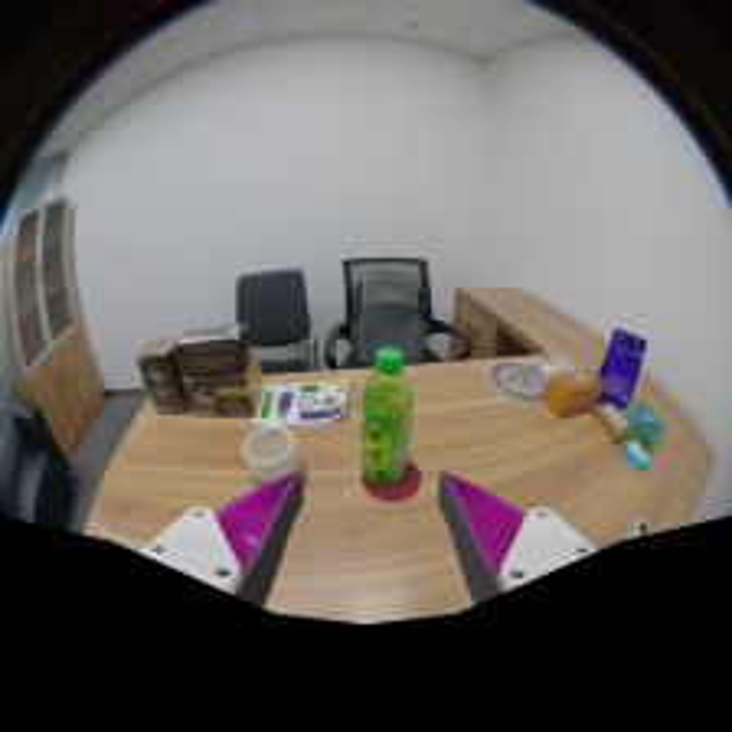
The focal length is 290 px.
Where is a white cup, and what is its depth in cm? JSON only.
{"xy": [269, 452], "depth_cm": 40.0}
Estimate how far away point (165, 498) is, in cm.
32.9
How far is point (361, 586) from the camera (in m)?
0.252
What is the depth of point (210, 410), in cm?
50.5
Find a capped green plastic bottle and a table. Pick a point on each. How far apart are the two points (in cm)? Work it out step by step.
Capped green plastic bottle: at (390, 416), depth ~ 33.1 cm
Table: at (491, 442), depth ~ 45.7 cm
Offset across the image ~ 20.7 cm
Depth offset = 45.7 - 33.1 = 12.6 cm
Total distance = sqrt(offset across the image**2 + depth offset**2) = sqrt(20.7**2 + 12.6**2) = 24.2 cm
